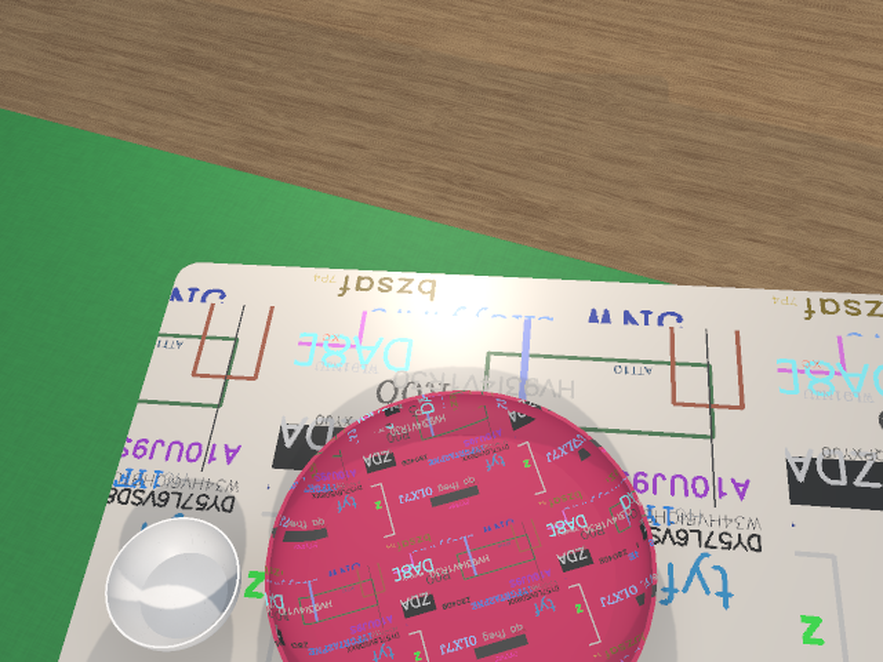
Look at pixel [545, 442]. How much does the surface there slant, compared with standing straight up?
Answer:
Around 58 deg
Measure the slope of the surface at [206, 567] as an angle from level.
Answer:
Around 0 deg
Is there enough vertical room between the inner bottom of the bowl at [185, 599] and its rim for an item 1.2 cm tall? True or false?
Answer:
True
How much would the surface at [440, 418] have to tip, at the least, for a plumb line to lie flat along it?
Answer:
Around 55 deg
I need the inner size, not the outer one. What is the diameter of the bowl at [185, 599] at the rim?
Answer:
Around 7.8 cm
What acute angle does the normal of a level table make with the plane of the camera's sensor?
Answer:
Around 56 deg
